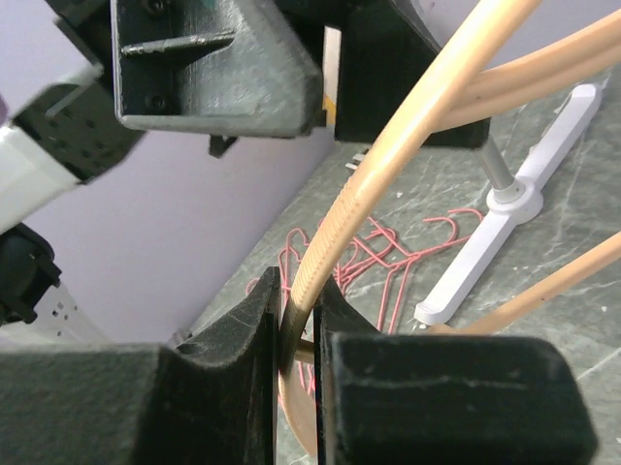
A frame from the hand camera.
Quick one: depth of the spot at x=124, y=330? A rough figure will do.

80cm

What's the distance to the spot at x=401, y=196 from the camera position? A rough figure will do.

63cm

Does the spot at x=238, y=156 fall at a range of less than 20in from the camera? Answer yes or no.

No

